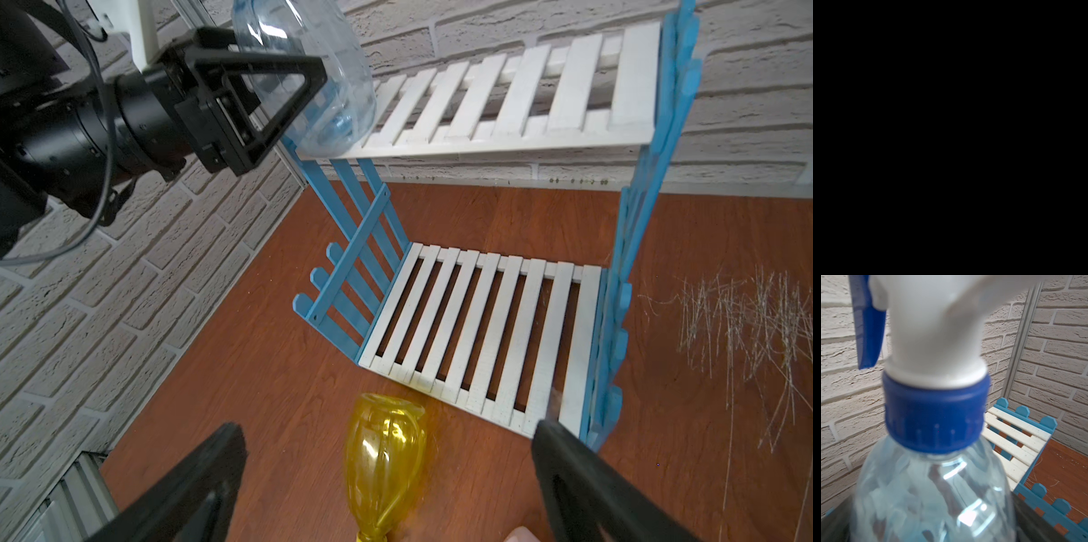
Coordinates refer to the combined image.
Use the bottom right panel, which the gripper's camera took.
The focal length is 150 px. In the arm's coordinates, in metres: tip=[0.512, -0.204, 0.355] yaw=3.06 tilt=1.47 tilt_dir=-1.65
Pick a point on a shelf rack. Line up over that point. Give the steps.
Shelf rack: at (1016, 437)
Where the gripper would land: (932, 497)
Error right in the picture ≈ 0.119 m
Error up in the picture ≈ 0.109 m
Picture right, in the arm's axes = (cos(yaw), sin(yaw)) = (cos(3.06), sin(3.06)) = (-0.997, 0.082)
Picture up, in the arm's axes = (-sin(yaw), cos(yaw)) = (-0.082, -0.997)
Move = error right · picture right + error up · picture up = 0.119 · (-0.997, 0.082) + 0.109 · (-0.082, -0.997) = (-0.128, -0.099) m
Goal = tip + move = (0.512, -0.204) + (-0.128, -0.099) = (0.384, -0.303) m
Distance to move = √((-0.128)² + (-0.099)²) = 0.162 m
Lined up to begin with (within 0.02 m)? 0.162 ≥ 0.02, so no
